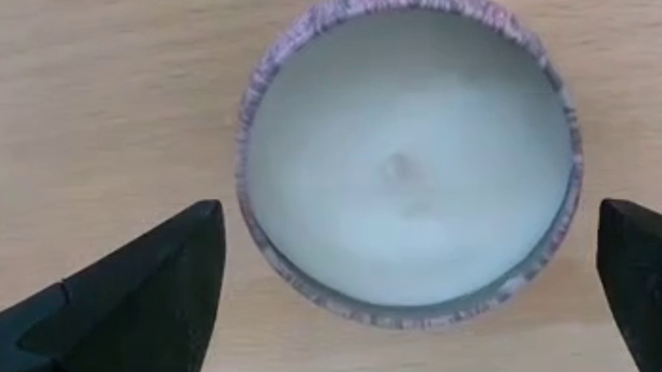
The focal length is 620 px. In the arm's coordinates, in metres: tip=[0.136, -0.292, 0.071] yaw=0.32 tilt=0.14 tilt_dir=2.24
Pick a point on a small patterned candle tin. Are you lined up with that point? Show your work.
Small patterned candle tin: at (408, 141)
Going straight down, the gripper lands at: (424, 216)
Error right in the image: about -0.004 m
Error up in the image: about 0.015 m
Image right, in the arm's axes = (cos(yaw), sin(yaw)) = (cos(0.32), sin(0.32)) = (0.949, 0.315)
Image up, in the arm's axes = (-sin(yaw), cos(yaw)) = (-0.315, 0.949)
Move = error right * image right + error up * image up = -0.004 * (0.949, 0.315) + 0.015 * (-0.315, 0.949) = (-0.009, 0.013) m
Target = tip + move = (0.136, -0.292) + (-0.009, 0.013) = (0.127, -0.279) m
Length of the move = sqrt((-0.009)^2 + 0.013^2) = 0.016 m
Lined up (within 0.02 m)? 0.016 < 0.02, so yes
